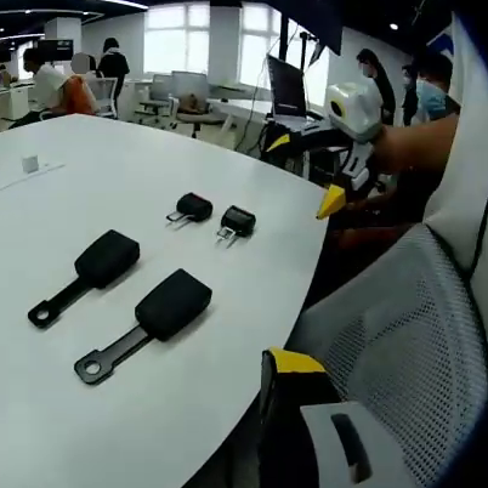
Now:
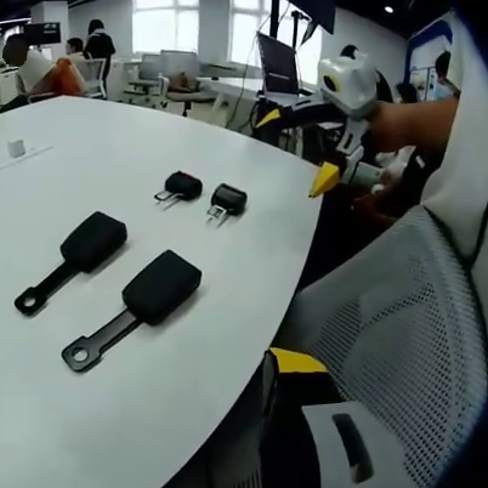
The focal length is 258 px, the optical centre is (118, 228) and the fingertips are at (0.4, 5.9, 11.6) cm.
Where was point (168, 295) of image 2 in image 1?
[179, 312]
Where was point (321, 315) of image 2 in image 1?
[326, 332]
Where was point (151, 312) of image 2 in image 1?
[162, 328]
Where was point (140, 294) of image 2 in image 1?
[152, 310]
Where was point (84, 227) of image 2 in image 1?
[98, 244]
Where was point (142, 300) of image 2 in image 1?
[154, 316]
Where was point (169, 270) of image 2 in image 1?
[180, 288]
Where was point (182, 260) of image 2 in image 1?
[193, 279]
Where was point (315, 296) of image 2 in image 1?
[320, 314]
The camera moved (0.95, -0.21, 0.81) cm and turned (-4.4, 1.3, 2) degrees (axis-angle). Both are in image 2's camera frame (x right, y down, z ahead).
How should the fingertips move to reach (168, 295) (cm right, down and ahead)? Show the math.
In image 1: (179, 312)
Lens distortion: small
Corrected for the turn = (179, 312) rotated by (4.4, -1.3, -2) degrees = (174, 288)
Disparity in y = 288 - 295 = -7 px, too small to triangulate
Estimated depth ≈ 23.9 cm
Right of the camera ≈ 4.8 cm
Down from the camera ≈ 6.4 cm
Offset = (right, down, depth) - fingertips = (4.8, 6.4, 23.9) - (0.4, 5.9, 11.6) = (4.4, 0.5, 12.3) cm
Between the fingers? no
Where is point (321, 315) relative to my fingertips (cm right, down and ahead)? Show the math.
In image 1: (326, 332)
Lens distortion: too large to triangulate
Estimated depth ≈ 20.3 cm
Right of the camera ≈ 21.7 cm
Down from the camera ≈ 9.3 cm
Offset = (right, down, depth) - fingertips = (21.7, 9.3, 20.3) - (0.4, 5.9, 11.6) = (21.3, 3.4, 8.7) cm
Between the fingers? no
